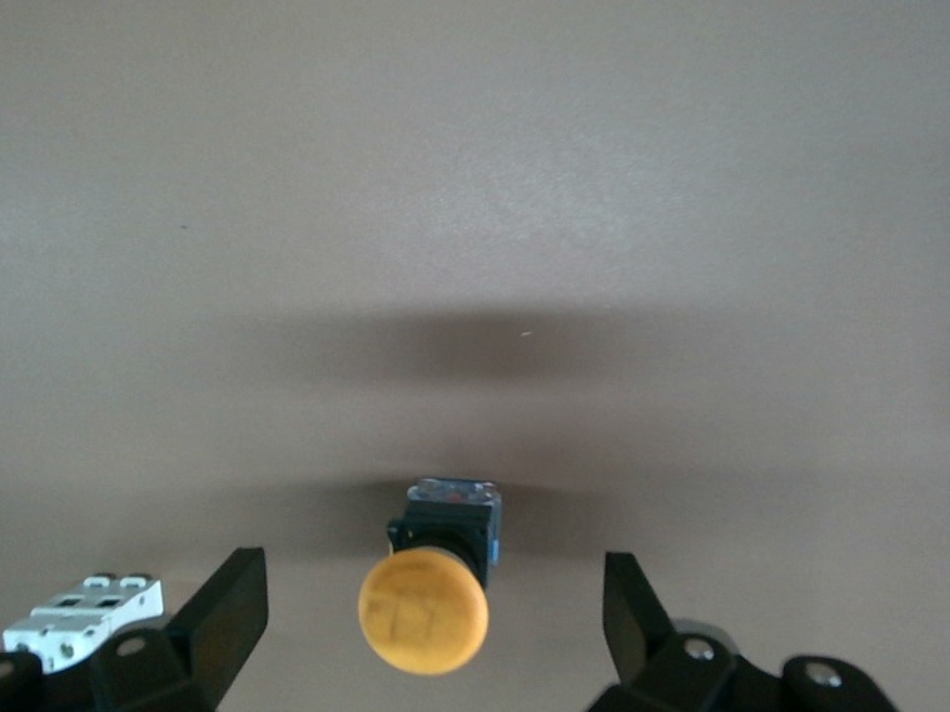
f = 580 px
Measured across, the yellow button @ (423, 604) comes to 3.8cm.
